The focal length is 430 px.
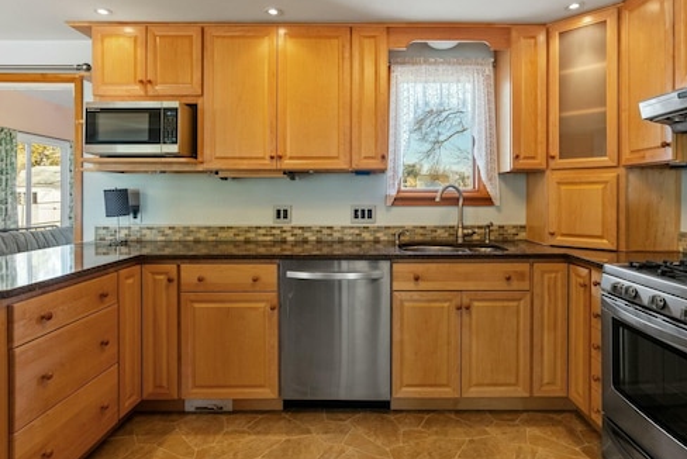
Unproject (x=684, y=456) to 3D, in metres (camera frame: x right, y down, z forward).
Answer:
(1.17, 0.78, 1.44)

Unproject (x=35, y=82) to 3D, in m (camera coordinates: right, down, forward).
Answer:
(-2.13, -1.03, 3.06)

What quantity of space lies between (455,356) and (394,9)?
2.01 m

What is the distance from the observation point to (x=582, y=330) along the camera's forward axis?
2233 mm

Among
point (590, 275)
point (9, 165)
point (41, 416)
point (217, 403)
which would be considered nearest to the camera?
point (41, 416)

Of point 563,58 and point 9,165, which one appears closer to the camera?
point 563,58

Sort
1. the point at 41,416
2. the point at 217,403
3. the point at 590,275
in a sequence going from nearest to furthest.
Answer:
1. the point at 41,416
2. the point at 590,275
3. the point at 217,403

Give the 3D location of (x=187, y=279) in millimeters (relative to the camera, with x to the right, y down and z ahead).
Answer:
(-856, 270, 2455)

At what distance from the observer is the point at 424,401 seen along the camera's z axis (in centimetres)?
246

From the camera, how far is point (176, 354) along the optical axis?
248 centimetres

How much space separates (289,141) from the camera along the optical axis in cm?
262

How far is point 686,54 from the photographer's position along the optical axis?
71.1 inches

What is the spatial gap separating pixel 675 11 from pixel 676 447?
1879mm

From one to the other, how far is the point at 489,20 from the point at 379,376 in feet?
7.22

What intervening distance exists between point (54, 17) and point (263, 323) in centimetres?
226

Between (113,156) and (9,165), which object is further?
(9,165)

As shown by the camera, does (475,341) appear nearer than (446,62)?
Yes

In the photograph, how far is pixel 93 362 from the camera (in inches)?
82.1

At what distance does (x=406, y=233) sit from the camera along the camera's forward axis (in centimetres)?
294

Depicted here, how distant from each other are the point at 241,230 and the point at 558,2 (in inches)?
94.6

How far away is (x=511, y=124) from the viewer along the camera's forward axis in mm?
2560

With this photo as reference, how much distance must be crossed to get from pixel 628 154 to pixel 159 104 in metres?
2.65

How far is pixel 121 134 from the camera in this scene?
2567 millimetres
